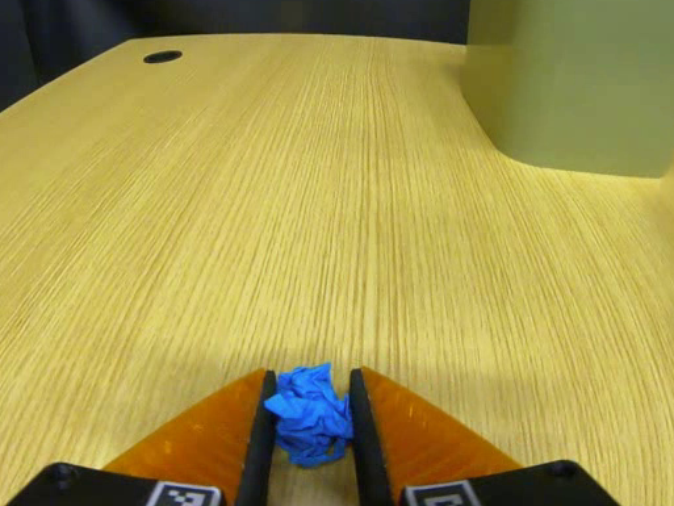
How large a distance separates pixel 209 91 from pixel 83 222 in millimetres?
216

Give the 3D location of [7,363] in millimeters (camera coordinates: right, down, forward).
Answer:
(-142, 60, 136)

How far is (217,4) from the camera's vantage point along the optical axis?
21.14 inches

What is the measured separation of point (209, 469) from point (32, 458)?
0.290 feet

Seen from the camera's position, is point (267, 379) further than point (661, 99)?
No

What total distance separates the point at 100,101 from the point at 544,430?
448 mm

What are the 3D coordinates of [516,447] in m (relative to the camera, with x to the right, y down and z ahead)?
(0.065, 0.081, 0.127)

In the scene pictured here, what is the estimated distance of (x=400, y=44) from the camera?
0.509m

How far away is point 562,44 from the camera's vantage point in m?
0.204

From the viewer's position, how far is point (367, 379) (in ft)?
0.463

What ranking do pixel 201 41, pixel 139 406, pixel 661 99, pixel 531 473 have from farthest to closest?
pixel 201 41
pixel 661 99
pixel 139 406
pixel 531 473

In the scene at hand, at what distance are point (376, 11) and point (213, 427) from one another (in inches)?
26.02

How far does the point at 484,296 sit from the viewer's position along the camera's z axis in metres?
0.183

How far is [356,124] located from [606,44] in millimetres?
199

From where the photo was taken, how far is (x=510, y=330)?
168 millimetres

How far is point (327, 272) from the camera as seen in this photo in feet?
0.627

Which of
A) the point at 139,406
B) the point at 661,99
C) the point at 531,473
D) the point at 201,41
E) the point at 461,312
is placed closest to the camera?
the point at 531,473

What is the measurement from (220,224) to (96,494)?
6.65 inches

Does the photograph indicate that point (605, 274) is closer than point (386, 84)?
Yes

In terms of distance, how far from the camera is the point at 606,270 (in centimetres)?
19.4

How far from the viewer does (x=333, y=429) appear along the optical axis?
124 millimetres

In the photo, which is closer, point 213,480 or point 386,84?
point 213,480

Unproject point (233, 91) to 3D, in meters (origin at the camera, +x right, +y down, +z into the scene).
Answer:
(-0.097, -0.170, 0.355)
